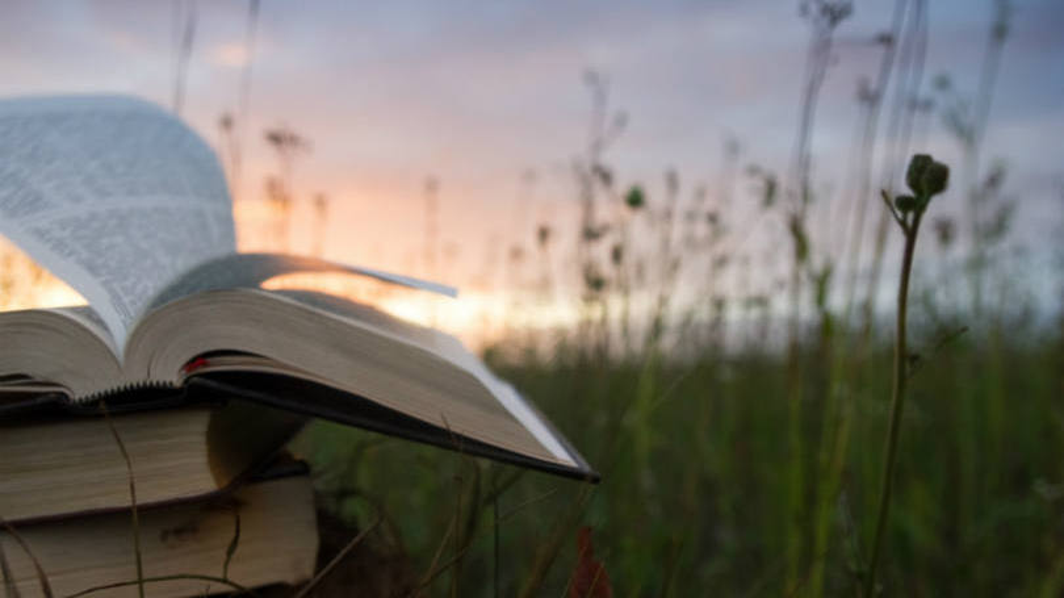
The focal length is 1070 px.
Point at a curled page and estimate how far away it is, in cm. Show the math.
Location: (269, 270)
Opposite edges: (151, 301), (453, 288)
Size in pixels = sqrt((453 - 151)^2 + (301 - 288)^2) = 302 px
Real size: about 11.5 cm
Depth = focal length * real size / size in pixels = 1070 * 11.5 / 302 = 40.7 cm
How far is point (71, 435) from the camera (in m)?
0.403
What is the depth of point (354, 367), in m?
0.388
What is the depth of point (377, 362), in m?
0.387
